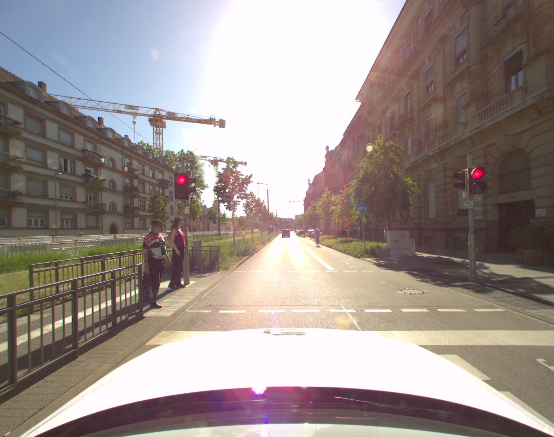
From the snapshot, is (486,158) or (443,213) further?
(443,213)

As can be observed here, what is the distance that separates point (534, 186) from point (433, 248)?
6874mm

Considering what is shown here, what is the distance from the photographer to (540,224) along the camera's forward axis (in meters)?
9.04

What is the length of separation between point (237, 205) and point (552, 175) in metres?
15.3

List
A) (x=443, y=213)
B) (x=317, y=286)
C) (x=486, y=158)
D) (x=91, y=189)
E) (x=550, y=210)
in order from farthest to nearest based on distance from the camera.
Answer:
(x=91, y=189)
(x=443, y=213)
(x=486, y=158)
(x=550, y=210)
(x=317, y=286)

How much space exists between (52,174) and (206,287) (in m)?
31.7

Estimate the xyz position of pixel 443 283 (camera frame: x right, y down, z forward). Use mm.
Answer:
(4698, 1828, 7095)

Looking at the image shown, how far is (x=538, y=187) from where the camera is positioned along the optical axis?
10337 millimetres

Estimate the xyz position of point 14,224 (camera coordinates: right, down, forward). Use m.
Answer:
(-24.24, 0.64, 24.27)

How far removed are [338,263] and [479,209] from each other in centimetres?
839

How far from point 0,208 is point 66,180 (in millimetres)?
7823

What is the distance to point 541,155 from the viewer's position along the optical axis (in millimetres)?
10289

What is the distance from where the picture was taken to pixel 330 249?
2104 cm

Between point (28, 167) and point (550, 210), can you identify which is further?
point (28, 167)

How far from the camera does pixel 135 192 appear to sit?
43741 millimetres

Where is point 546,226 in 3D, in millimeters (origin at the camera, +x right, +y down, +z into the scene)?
(9714, 300, 9087)

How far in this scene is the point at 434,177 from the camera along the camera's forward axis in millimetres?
17996

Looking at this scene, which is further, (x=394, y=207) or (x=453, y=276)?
(x=394, y=207)

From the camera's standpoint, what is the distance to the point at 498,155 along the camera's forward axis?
1256 cm

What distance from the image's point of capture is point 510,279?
23.3ft

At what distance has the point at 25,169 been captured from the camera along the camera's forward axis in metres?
25.6

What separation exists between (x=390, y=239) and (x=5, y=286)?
15.9 metres

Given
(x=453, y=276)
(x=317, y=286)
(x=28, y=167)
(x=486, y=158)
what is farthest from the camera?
(x=28, y=167)
